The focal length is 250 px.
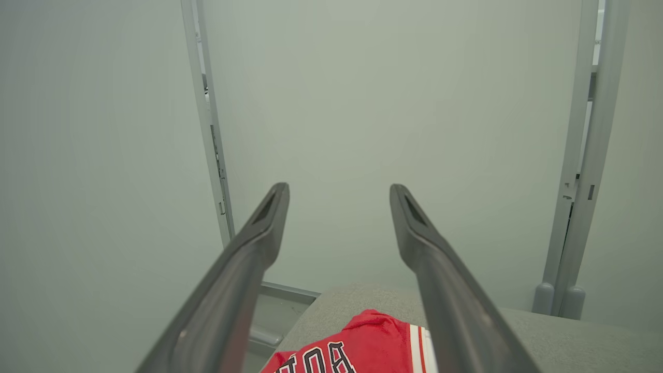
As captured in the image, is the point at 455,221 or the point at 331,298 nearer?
the point at 331,298

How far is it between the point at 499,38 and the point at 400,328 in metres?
0.61

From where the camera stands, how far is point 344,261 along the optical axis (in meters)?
0.81

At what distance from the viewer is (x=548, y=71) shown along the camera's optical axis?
520mm

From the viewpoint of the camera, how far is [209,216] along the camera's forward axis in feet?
2.11

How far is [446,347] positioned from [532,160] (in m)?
0.68

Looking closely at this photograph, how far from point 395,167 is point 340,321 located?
1.379 ft

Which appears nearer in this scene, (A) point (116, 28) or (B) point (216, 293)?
(B) point (216, 293)

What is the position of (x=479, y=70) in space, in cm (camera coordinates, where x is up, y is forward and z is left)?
(24.3, 56.6, -33.5)

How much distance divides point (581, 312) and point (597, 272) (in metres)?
0.12

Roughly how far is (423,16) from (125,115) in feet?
2.19

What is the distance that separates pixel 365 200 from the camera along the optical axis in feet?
2.42

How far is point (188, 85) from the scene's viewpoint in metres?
0.57

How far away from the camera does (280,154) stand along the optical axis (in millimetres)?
801

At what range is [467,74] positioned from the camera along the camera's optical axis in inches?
22.66

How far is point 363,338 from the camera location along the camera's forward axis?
0.32 metres

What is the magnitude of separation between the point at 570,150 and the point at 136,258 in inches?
37.06

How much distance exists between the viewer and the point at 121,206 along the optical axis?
464 mm

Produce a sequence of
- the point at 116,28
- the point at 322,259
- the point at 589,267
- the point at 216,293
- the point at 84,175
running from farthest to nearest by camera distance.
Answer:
1. the point at 322,259
2. the point at 589,267
3. the point at 116,28
4. the point at 84,175
5. the point at 216,293

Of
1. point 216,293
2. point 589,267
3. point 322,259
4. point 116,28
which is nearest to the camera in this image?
point 216,293

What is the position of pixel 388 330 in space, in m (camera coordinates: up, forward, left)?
(-0.196, 0.320, -0.072)

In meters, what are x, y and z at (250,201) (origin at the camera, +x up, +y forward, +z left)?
(-0.083, 0.889, 0.284)
